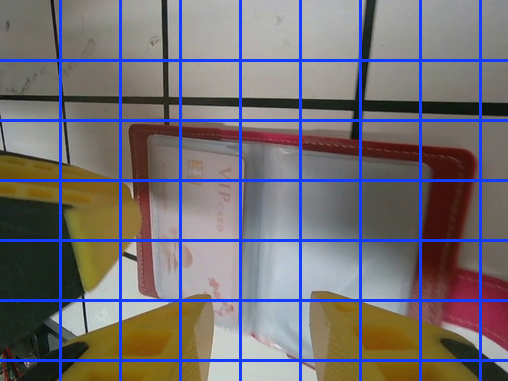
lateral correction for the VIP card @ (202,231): left
